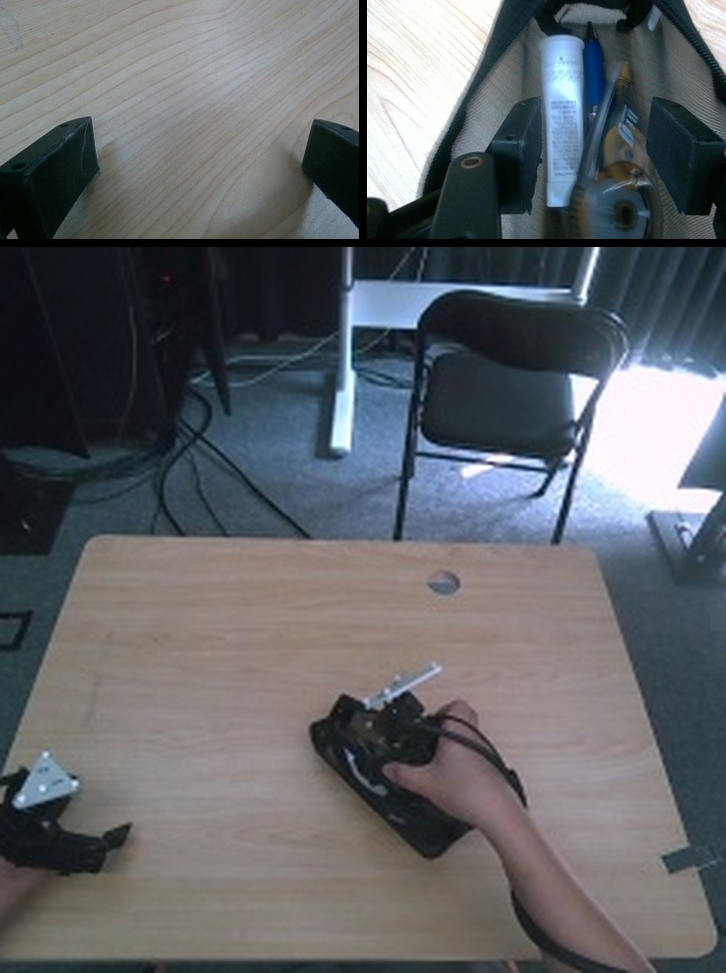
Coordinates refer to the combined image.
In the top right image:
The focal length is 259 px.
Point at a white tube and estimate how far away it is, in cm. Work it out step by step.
Pixel: (561, 112)
Edge pixels: (561, 34), (561, 207)
Size in the image = 207 - 34 = 173 px
Actual size ~ 9.1 cm
Depth = focal length * actual size / size in the image = 259 * 9.1 / 173 = 13.6 cm
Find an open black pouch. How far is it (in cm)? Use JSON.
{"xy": [498, 54], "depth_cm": 9.6}
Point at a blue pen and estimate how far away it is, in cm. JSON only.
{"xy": [592, 71], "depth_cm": 15.1}
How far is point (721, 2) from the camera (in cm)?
16.6
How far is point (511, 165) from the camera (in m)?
0.07
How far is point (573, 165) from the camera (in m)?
0.13
